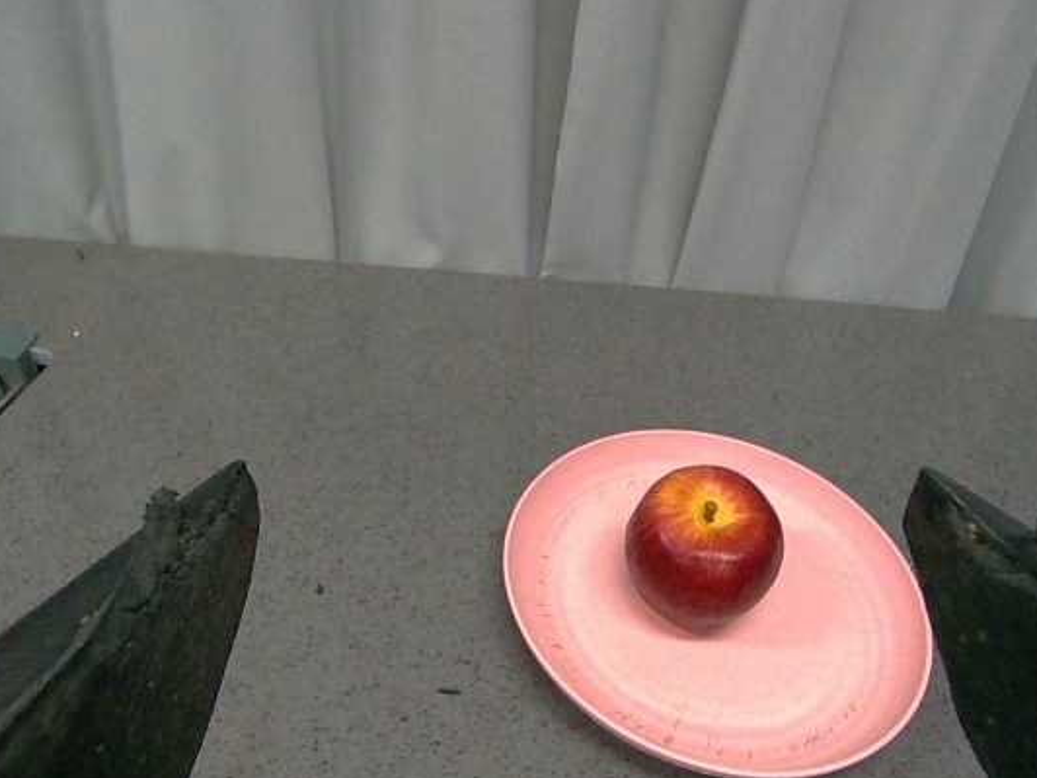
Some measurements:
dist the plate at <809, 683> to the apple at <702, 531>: 3.8 inches
